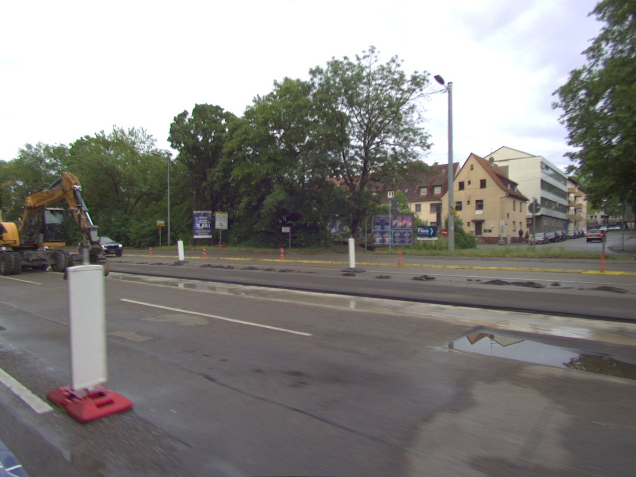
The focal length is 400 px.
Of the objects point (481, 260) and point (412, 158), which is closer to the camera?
point (481, 260)

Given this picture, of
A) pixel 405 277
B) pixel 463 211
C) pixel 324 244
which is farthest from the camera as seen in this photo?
pixel 463 211

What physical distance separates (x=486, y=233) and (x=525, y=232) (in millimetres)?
11537

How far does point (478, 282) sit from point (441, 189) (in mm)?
53293

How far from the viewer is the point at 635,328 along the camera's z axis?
6.52 m

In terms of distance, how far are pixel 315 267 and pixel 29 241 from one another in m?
14.3

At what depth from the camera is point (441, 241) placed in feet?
116

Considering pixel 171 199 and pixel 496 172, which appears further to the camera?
pixel 496 172

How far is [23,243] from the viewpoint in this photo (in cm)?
1816

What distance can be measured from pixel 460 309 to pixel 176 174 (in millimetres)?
43268

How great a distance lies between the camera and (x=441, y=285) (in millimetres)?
11364

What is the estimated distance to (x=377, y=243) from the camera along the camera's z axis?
3385cm

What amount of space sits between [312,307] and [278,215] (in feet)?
26.9

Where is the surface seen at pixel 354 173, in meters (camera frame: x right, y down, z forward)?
(2.64, -4.56, 28.96)

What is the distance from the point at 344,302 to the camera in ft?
30.9

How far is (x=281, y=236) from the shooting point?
116 feet

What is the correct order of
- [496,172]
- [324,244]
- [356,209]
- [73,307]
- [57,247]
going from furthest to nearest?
1. [496,172]
2. [324,244]
3. [356,209]
4. [57,247]
5. [73,307]

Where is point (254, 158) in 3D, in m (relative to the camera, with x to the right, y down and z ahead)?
(-5.59, -6.75, 34.26)

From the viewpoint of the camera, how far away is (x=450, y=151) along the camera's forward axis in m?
24.3

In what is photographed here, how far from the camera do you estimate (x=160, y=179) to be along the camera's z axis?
57611 millimetres

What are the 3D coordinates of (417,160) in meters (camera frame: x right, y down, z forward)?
(7.92, -6.00, 32.05)

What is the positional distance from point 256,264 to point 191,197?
28.3m
